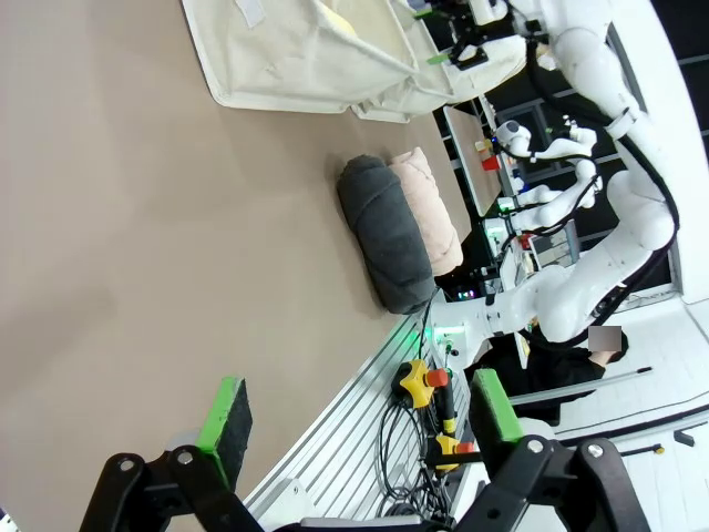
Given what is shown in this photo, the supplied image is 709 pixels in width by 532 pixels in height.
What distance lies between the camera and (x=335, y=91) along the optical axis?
17.41 inches

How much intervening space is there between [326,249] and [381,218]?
83 millimetres

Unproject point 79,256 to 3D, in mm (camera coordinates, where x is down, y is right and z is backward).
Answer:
(-10, -171, -210)

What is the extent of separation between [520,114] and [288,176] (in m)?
4.189

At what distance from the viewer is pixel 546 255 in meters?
3.175

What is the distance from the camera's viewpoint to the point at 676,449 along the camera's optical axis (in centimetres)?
192.3

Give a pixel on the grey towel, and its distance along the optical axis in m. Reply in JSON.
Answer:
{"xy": [384, 229], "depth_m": 0.490}

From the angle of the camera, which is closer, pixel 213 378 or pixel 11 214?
pixel 11 214

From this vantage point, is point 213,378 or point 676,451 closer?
point 213,378

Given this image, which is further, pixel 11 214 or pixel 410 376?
pixel 410 376

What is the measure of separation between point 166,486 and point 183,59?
0.363 metres

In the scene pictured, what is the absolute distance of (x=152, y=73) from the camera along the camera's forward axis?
28.4 centimetres

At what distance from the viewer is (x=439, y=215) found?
2.130ft

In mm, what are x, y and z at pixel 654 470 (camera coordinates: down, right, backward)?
(1323, 2003, -1904)

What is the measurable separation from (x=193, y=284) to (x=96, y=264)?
0.262ft

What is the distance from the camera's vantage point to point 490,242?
1996 millimetres

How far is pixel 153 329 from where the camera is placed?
24.8cm

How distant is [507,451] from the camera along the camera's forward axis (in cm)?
9.9
